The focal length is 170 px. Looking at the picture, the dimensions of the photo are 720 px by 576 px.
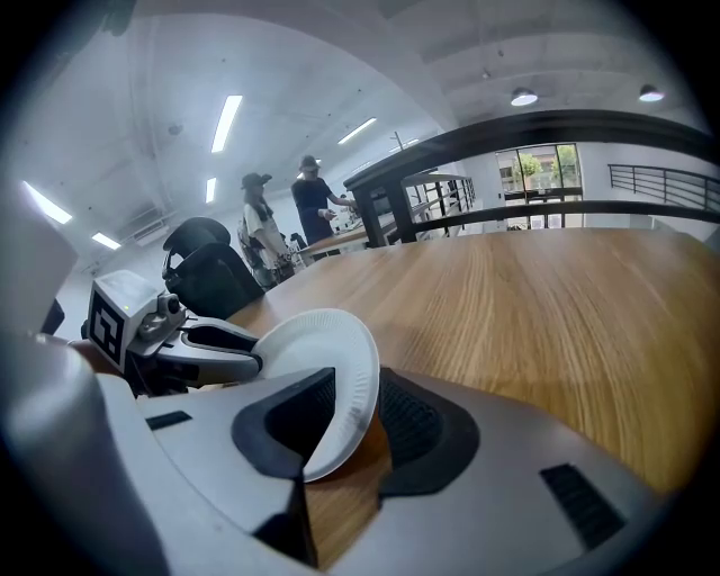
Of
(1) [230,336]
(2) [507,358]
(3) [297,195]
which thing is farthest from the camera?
(3) [297,195]

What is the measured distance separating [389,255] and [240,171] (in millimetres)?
5626

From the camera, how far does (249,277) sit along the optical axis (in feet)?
1.634

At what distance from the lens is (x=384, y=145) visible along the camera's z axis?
417.8 cm

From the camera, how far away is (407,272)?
0.995 ft

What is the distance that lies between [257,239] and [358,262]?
1.226 m

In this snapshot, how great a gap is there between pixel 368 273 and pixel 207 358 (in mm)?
311

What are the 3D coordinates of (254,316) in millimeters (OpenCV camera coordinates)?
(-271, 79, 398)

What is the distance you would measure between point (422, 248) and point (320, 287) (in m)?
0.268

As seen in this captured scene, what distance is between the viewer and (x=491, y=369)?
4.00 inches

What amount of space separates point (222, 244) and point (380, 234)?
0.567m

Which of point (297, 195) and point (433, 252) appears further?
point (297, 195)

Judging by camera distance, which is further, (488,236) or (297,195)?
(297,195)

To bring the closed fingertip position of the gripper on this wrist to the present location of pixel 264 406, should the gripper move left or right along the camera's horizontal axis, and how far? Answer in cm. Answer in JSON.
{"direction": "left", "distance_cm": 2.8}

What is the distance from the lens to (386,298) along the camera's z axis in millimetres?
250

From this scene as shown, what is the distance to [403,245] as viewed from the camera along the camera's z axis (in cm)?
46.6

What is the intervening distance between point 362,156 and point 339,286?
592.0 cm

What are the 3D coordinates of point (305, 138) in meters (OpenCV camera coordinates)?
(-1.538, -4.232, 3.850)

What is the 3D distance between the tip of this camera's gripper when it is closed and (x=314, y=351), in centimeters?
6.1

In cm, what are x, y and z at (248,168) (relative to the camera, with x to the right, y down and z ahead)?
(-312.3, -332.6, 370.4)

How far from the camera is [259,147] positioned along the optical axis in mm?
3237

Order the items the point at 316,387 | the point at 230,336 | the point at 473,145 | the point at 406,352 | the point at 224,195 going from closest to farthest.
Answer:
the point at 316,387 → the point at 406,352 → the point at 230,336 → the point at 473,145 → the point at 224,195

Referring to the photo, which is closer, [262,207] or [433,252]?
[433,252]

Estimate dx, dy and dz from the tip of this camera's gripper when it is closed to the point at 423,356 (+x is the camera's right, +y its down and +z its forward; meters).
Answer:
(0.064, 0.009, 0.033)

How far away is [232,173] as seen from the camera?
3.488 m

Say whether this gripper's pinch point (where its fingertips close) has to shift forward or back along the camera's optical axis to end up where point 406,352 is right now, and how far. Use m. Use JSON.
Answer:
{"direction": "forward", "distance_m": 0.044}

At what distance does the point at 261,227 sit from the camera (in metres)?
1.244
